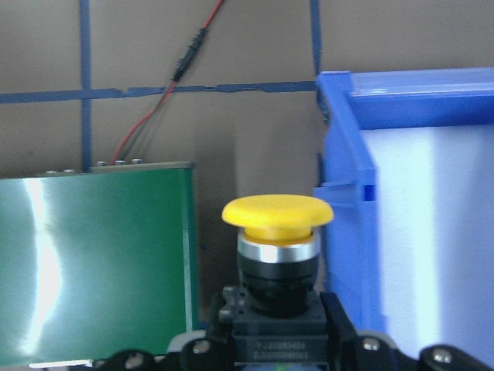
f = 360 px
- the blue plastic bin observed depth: 13.6 inches
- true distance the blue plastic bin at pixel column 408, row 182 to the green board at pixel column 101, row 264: 11.3 inches
